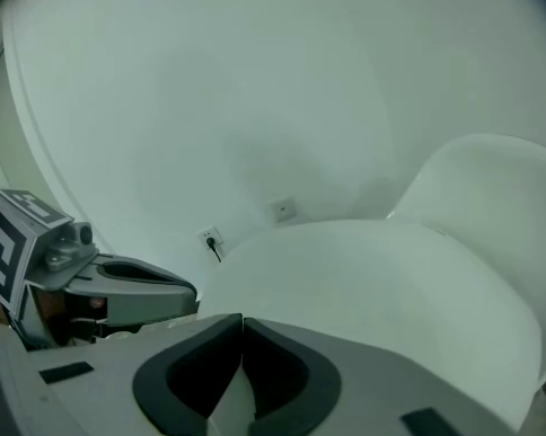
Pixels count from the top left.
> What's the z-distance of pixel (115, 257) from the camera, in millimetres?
about 133 mm
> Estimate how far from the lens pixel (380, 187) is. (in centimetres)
about 72.2 cm
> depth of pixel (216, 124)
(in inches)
about 20.6 in
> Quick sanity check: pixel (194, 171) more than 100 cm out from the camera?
no
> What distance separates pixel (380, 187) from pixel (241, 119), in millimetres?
about 645 mm
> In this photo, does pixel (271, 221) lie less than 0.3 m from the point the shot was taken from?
no
